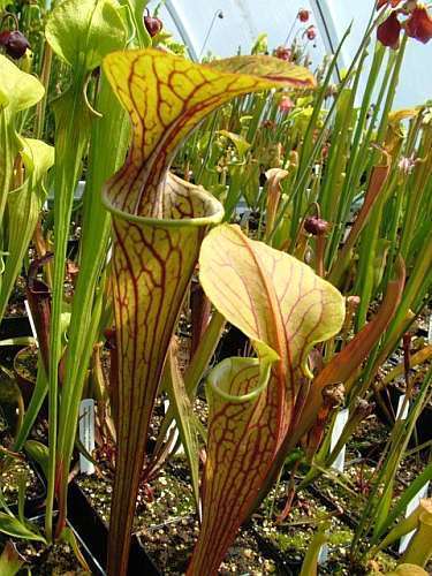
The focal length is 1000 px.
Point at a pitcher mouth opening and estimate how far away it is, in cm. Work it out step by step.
Location: (192, 194)
Opposite edges: (108, 210), (222, 206)
Apparent span = √((222 - 108)² + (210 - 206)²) = 114 px
Real span ≈ 7.6 cm
Distance from the camera = focal length · real span / apparent span = 1000 · 7.6 / 114 = 66.7 cm
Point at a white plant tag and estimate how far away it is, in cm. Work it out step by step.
Location: (86, 433)
Opposite edges: (86, 399), (86, 472)
Apparent span = 472 - 399 = 73 px
Real span ≈ 7.2 cm
Distance from the camera = focal length · real span / apparent span = 1000 · 7.2 / 73 = 98.6 cm
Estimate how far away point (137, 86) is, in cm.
59.4
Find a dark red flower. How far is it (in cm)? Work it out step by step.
Location: (389, 31)
Opposite edges: (387, 45), (393, 12)
Apparent span = √((393 - 387)² + (45 - 12)²) = 34 px
Real span ≈ 3.5 cm
Distance from the camera = focal length · real span / apparent span = 1000 · 3.5 / 34 = 102.9 cm
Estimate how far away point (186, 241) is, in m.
0.64
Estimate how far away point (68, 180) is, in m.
0.72
